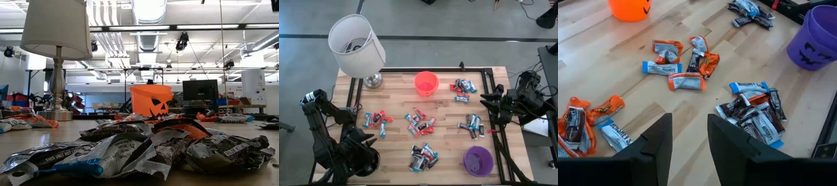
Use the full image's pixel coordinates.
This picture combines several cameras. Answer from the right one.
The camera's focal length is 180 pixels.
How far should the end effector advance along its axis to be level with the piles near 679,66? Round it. 31 centimeters.
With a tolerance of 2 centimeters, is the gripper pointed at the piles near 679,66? Nope.
